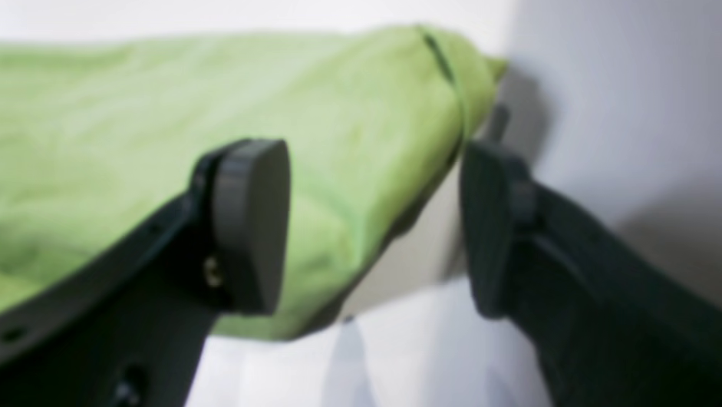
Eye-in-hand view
[INFO] depth order point (x=61, y=229) vs point (x=234, y=0) - farther: point (x=234, y=0)
[INFO] lens-to-point (x=720, y=276) distance (cm): 18.4
[INFO] 3D dist the table seen at (x=647, y=71) to point (x=452, y=208) (cm): 12.7
[INFO] point (x=720, y=276) distance from point (x=321, y=186) (cm): 18.6
[INFO] 3D distance between point (x=57, y=17) and point (x=61, y=229) (cm): 18.9
[INFO] point (x=327, y=8) → point (x=234, y=0) length (cm): 6.4
[INFO] the table seen at (x=647, y=71) z-depth (cm): 21.5
[INFO] point (x=452, y=208) compared to point (x=327, y=8), nearer: point (x=452, y=208)
